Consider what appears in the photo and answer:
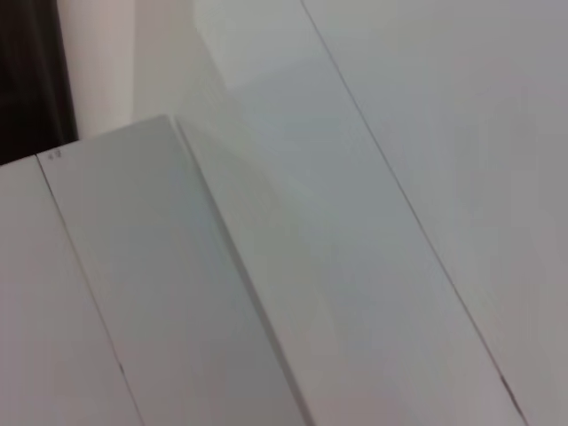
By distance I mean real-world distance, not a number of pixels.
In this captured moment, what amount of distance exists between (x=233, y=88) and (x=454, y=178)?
568mm

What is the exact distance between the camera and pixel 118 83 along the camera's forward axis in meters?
1.961

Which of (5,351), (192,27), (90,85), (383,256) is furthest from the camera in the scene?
(90,85)

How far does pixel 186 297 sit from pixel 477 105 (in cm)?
104.4

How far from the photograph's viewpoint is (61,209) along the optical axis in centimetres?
142.7

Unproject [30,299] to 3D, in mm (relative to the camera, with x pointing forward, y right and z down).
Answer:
(1356, -648, 210)

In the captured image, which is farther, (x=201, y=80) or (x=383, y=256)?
(x=201, y=80)

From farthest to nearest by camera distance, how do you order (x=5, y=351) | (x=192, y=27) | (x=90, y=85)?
(x=90, y=85) > (x=5, y=351) > (x=192, y=27)

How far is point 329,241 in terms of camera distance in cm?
91.1

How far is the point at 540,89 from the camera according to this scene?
0.460 m

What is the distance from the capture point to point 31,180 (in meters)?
1.437

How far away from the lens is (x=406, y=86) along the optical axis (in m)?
0.602

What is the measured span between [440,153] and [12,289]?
117.6cm

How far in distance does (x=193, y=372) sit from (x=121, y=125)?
1.204m

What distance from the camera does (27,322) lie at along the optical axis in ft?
4.401

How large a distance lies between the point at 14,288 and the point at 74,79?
1790 millimetres

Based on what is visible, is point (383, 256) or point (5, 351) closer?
point (383, 256)

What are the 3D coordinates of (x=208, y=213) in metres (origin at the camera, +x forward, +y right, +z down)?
(1.472, -0.225, -0.006)

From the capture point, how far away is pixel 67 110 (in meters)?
3.201

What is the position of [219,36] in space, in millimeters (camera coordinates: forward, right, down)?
(1003, -130, -332)

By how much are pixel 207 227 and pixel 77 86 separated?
5.830 ft

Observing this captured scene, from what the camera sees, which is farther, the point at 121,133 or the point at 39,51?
the point at 39,51

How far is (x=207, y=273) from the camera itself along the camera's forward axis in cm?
143.1
